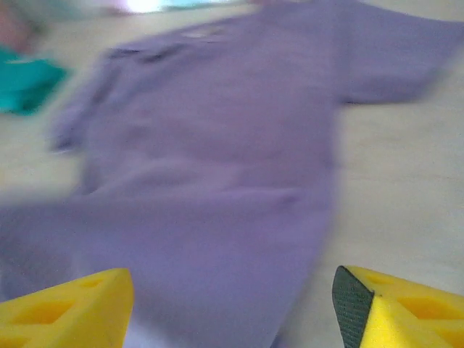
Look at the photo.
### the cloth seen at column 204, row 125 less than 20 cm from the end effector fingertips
no

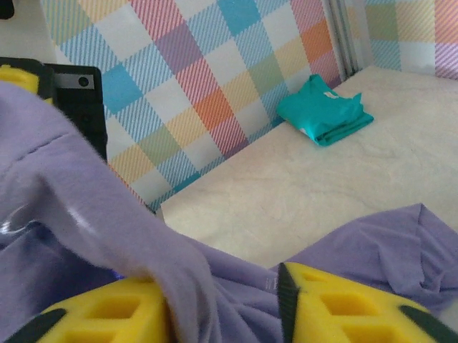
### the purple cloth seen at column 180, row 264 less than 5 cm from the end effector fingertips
yes

